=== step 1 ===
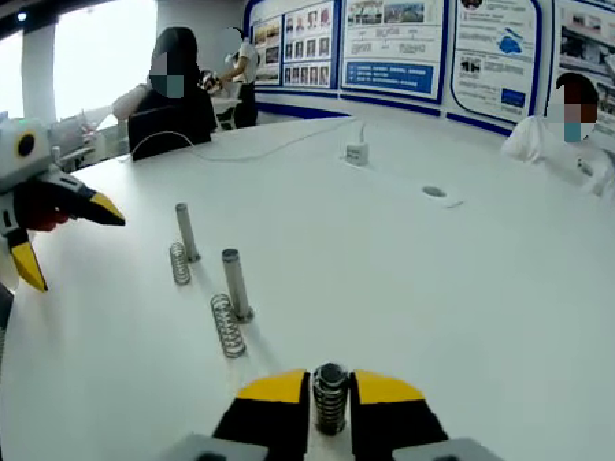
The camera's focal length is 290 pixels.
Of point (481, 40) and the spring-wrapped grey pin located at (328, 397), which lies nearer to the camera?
spring-wrapped grey pin located at (328, 397)

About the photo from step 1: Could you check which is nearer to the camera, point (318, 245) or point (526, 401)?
point (526, 401)

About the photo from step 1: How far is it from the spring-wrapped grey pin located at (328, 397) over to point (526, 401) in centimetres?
14.2

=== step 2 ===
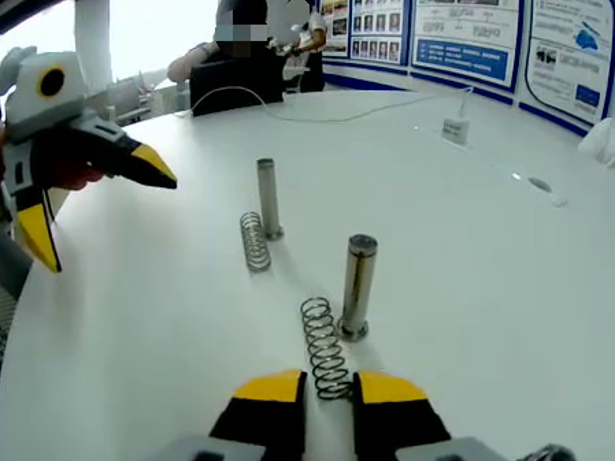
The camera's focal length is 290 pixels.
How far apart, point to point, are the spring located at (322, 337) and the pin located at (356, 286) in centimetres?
4.0

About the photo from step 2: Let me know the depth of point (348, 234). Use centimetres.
21.1

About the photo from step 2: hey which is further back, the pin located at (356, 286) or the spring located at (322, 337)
spring

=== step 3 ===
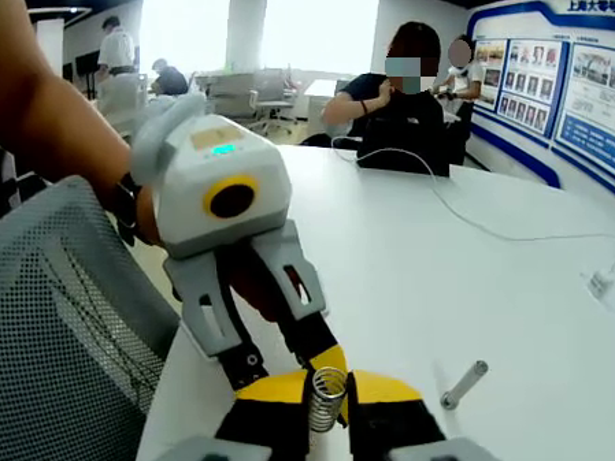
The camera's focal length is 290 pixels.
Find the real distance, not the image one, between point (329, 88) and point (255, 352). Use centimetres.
273.9

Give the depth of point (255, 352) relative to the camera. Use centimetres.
14.7

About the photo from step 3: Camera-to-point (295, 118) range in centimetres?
429.6

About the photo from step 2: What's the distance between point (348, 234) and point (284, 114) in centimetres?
42.0

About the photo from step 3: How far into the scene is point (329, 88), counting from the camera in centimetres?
248.4

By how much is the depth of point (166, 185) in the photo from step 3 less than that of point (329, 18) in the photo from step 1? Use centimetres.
240.4

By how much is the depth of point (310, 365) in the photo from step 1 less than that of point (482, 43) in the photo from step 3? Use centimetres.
277.2

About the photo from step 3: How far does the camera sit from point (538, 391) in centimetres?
17.7

